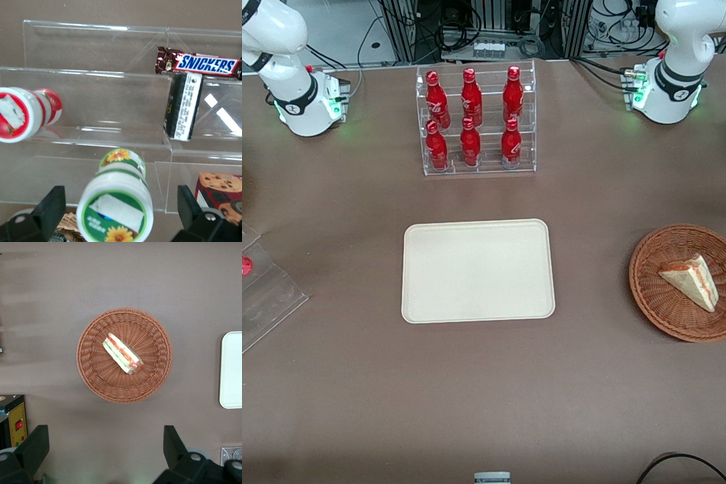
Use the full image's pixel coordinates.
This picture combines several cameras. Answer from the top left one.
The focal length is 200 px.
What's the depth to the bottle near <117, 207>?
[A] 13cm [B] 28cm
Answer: A
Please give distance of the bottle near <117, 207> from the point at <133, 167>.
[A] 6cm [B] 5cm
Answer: B
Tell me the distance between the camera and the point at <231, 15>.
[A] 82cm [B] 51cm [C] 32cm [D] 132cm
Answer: C
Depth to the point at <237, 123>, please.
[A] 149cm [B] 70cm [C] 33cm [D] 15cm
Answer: C
